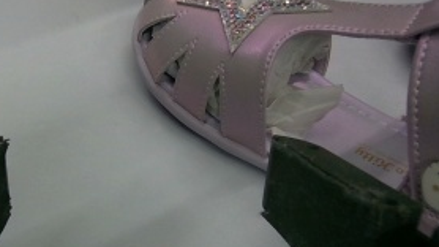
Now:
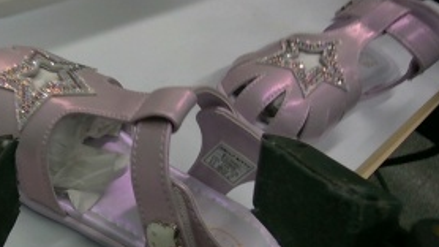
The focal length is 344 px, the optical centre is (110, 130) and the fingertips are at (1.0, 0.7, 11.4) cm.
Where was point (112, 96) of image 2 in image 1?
[357, 12]
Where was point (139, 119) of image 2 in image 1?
[425, 31]
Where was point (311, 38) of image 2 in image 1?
out of view
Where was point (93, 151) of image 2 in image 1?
[288, 88]
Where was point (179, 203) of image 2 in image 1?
out of view
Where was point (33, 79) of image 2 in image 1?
out of view
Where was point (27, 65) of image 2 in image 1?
out of view
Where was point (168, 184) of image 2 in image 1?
out of view
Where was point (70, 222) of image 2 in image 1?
[266, 165]
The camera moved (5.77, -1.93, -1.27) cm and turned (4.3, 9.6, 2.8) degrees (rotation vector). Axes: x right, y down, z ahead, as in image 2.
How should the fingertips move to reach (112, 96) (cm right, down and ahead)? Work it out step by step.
Match in image 1: (357, 12)
Lens distortion: small
With the camera's turn undone = (357, 12) rotated by (-4.3, -9.6, -2.8) degrees = (270, 41)
Parallax in x = 270 - 112 = 158 px
Pixels from centre = 270 - 110 = 160 px
Depth = (focal length * move right - pixels from centre * move ahead) / parallax = (344 * 5.77 - 160 * (-1.27)) / 158 = (1984.88 - (-203.2)) / 158 = 2188.08 / 158 = 13.8 cm
Right of the camera = (x - centre x) * depth / focal length = (112 - 110) * 13.8 / 344 = 0.1 cm
Down from the camera = (y - centre y) * depth / focal length = (96 - 130) * 13.8 / 344 = -1.4 cm
From the fingertips = (right, down, depth) - fingertips = (0.1, -1.4, 13.8) - (1.0, 0.7, 11.4) = (-0.9, -2.1, 2.4) cm
Between the fingers? no
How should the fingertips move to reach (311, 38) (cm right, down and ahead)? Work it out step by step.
Match in image 1: out of view, so can't triangulate
Depth by eye ≈ 20.9 cm
Right of the camera = (x - centre x) * depth / focal length = (311 - 110) * 20.9 / 344 = 12.2 cm
Down from the camera = (y - centre y) * depth / focal length = (38 - 130) * 20.9 / 344 = -5.6 cm
From the fingertips = (right, down, depth) - fingertips = (12.2, -5.6, 20.9) - (1.0, 0.7, 11.4) = (11.2, -6.3, 9.5) cm
Between the fingers? no
